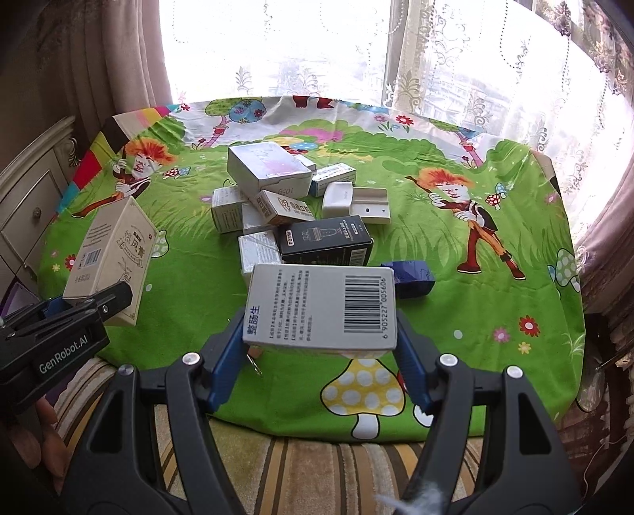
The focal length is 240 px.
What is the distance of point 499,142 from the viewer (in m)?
0.382

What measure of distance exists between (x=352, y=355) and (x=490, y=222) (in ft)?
1.120

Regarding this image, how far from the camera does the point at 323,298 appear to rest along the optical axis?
0.342ft

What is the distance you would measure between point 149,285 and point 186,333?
0.081 metres

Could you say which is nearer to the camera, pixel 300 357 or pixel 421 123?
pixel 300 357

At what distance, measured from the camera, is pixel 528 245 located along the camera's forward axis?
26.4 centimetres

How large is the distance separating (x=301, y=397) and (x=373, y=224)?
211 millimetres

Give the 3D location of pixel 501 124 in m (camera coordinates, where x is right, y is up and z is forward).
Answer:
(0.481, 0.323, 0.457)

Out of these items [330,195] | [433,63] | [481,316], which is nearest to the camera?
[481,316]

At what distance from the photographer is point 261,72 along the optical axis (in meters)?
0.511

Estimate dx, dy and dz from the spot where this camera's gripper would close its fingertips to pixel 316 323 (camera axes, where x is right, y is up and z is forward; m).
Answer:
(-0.003, 0.004, -0.031)

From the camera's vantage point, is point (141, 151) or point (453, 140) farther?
point (453, 140)

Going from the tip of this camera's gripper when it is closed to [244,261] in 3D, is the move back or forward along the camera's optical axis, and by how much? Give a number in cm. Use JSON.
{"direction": "forward", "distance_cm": 6.8}

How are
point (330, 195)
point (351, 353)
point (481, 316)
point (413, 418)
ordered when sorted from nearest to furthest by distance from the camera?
point (351, 353) < point (413, 418) < point (481, 316) < point (330, 195)

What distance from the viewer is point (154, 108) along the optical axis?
1.395 ft

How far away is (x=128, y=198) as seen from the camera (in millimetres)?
155

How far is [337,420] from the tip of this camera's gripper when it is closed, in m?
0.090

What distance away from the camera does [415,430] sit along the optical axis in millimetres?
127

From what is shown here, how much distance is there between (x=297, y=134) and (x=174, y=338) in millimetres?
468

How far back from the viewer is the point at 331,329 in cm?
9.7

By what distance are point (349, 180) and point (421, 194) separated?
0.383 ft

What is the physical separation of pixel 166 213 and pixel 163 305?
16.0 centimetres

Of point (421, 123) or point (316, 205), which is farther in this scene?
point (421, 123)

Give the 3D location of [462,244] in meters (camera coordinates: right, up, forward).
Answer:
(0.180, 0.002, 0.274)

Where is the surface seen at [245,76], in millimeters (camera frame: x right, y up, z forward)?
(-203, 456, 515)

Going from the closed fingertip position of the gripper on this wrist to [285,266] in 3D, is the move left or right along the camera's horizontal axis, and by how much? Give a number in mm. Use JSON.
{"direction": "left", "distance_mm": 18}

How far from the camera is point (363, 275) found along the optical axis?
0.109 meters
